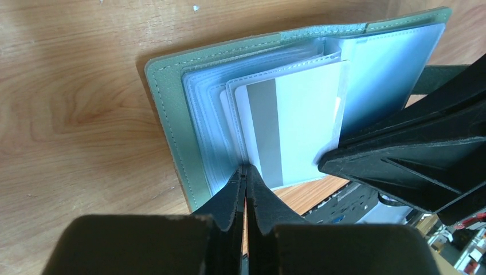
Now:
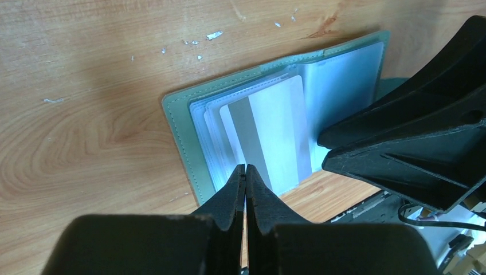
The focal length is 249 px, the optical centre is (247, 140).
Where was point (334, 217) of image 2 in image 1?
[321, 202]
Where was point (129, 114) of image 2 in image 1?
[98, 84]
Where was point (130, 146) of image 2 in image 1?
[100, 130]
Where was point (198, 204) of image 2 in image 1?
[187, 201]
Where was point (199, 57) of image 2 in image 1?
[195, 8]
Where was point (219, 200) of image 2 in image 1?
on the gripper
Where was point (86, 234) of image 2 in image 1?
on the gripper
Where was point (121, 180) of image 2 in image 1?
[88, 176]
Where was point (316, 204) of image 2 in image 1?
[307, 189]
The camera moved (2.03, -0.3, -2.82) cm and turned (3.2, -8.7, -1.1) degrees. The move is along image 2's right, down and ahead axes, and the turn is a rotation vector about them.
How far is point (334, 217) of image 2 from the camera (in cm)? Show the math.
Same point in image 1: (321, 202)
Lens distortion: small
Without the rotation = (321, 202) rotated by (-3.2, 8.7, 1.1) degrees = (365, 223)
Parallax in x = 365 - 334 = 31 px
Pixels from centre = 365 - 247 = 118 px
Depth = (focal length · move right - pixels from centre · move ahead) / parallax = (249 · 2.03 - 118 · (-2.82)) / 31 = (505.47 - (-332.76)) / 31 = 838.23 / 31 = 27.0 cm
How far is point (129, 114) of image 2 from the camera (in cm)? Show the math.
Same point in image 1: (98, 84)
Lens distortion: small
Without the rotation = (98, 84) rotated by (-3.2, 8.7, 1.1) degrees = (148, 100)
Parallax in x = 148 - 129 = 19 px
Pixels from centre = 148 - 247 = -99 px
Depth = (focal length · move right - pixels from centre · move ahead) / parallax = (249 · 2.03 - (-99) · (-2.82)) / 19 = (505.47 - 279.18) / 19 = 226.29 / 19 = 11.9 cm
